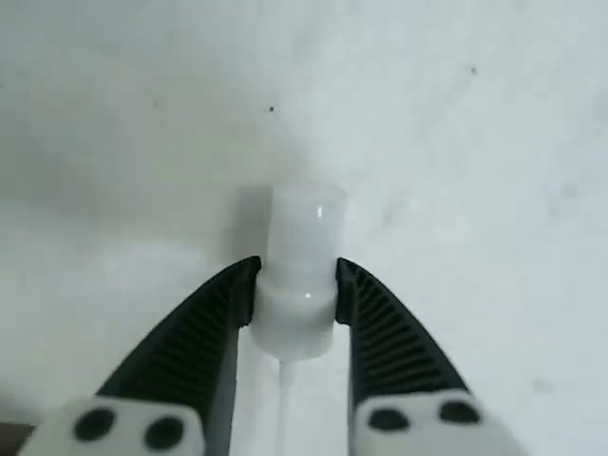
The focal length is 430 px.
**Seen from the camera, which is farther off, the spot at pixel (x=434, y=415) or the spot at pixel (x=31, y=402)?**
spot at pixel (x=31, y=402)

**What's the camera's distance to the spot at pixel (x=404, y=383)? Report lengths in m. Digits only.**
0.088

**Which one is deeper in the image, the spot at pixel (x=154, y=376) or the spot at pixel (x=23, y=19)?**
spot at pixel (x=23, y=19)

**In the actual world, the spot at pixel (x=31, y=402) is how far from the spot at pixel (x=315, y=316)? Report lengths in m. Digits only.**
0.138

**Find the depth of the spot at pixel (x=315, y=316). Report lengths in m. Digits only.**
0.122

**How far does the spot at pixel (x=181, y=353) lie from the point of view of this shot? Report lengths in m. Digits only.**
0.092

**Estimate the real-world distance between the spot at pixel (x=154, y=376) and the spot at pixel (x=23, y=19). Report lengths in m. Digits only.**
0.107

